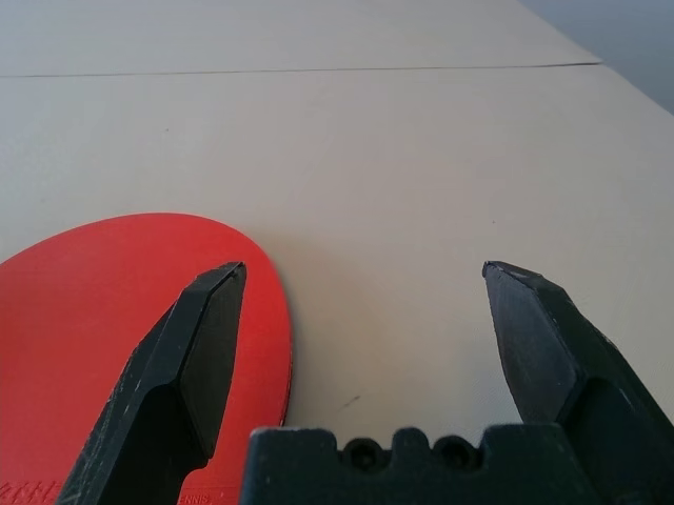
The spot at (575, 382) lies at roughly 7.7 cm from the camera.
The spot at (479, 285) and the spot at (580, 342) differ in depth, and the closer of them is the spot at (580, 342).
The spot at (567, 308) is at a depth of 9.1 cm.
The range from the camera to the spot at (597, 356) is 7.8 cm.
The camera sees the spot at (583, 383) at a depth of 7.6 cm.
